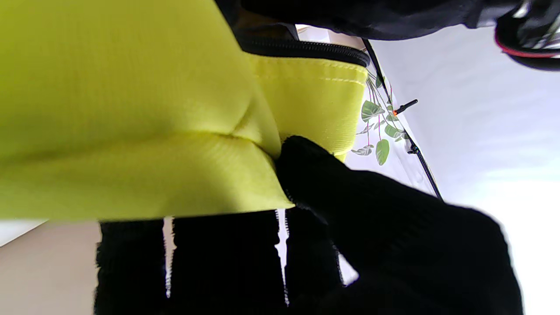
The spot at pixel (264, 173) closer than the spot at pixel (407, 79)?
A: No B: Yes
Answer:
B
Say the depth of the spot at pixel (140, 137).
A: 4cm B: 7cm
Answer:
B
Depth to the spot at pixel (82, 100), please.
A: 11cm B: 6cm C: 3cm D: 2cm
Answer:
B
